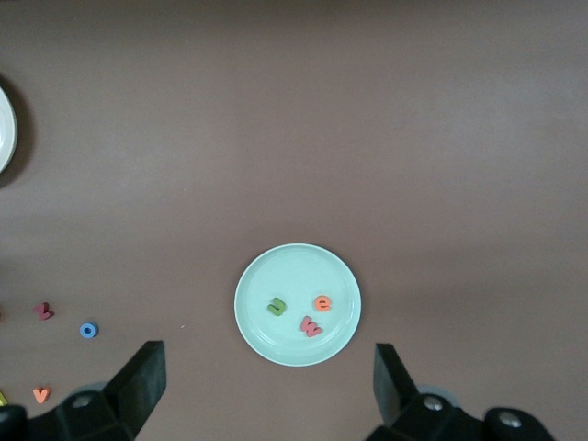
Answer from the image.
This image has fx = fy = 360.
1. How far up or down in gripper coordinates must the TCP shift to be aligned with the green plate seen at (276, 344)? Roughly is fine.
Down 19 centimeters
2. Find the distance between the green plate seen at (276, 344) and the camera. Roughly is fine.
About 58 centimeters
